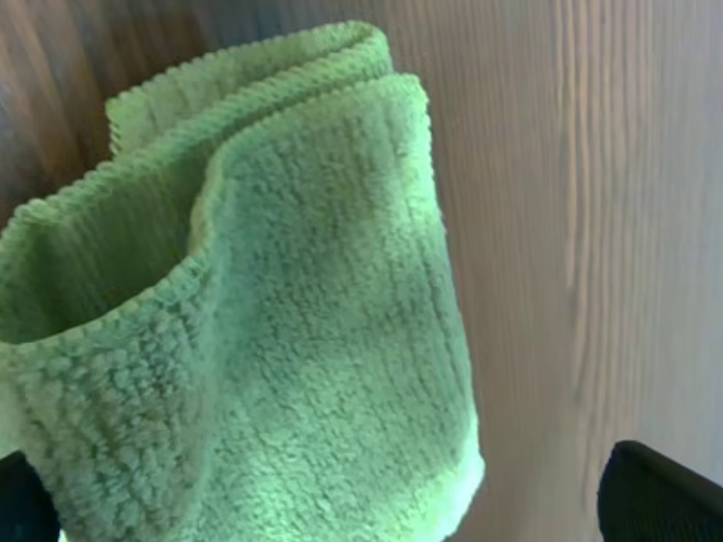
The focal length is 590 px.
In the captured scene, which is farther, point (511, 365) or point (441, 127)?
point (511, 365)

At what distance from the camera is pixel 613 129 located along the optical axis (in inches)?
11.20

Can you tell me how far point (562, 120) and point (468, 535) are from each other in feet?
0.643

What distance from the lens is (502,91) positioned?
0.732ft

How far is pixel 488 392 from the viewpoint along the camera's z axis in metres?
0.268

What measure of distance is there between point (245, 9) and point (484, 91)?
0.332 ft

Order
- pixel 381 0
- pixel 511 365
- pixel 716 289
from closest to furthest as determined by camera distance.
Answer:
pixel 381 0 < pixel 511 365 < pixel 716 289

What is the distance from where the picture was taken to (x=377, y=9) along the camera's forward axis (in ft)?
0.573

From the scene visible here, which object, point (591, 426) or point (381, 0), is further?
point (591, 426)

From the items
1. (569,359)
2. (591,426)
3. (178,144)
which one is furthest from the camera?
(591,426)

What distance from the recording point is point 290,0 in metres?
0.155

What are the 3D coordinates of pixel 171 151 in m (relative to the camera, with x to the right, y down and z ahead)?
(-0.036, -0.023, 0.110)

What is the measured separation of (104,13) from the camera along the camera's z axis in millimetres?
125

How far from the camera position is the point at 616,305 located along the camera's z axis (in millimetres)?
333

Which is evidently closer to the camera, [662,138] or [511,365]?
[511,365]

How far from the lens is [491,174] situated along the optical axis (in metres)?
0.231

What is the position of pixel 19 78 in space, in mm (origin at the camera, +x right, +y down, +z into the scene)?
(-71, -40, 117)

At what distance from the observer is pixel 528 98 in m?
0.234

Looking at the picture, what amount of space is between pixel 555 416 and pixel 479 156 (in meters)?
0.163

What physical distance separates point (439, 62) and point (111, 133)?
0.372 ft

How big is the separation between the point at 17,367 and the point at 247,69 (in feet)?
0.250

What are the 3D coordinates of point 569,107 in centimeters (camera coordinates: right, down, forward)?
(8.8, -6.9, 25.6)

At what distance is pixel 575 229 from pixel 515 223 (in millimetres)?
49
